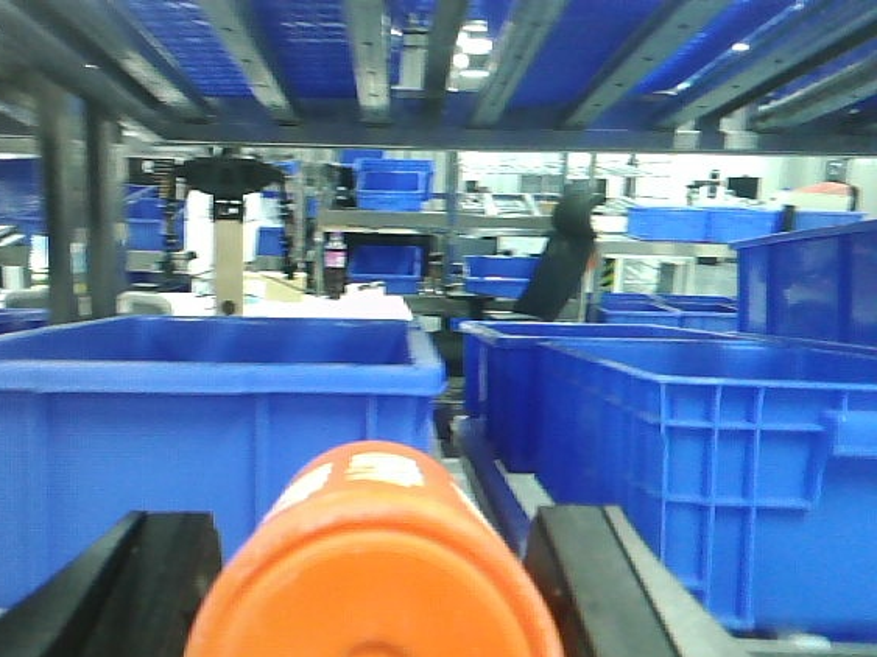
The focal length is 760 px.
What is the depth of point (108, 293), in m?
1.14
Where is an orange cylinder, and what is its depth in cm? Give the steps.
Position in the image: (373, 621)
Opposite edges: (207, 594), (538, 594)
Apparent size = 538 - 207 = 331 px
True size: about 3.7 cm
Distance = focal length * true size / apparent size = 760 * 3.7 / 331 = 8.5 cm
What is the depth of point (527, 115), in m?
1.24
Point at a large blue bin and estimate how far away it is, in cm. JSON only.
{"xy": [41, 435], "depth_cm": 45.8}
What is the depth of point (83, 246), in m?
1.12
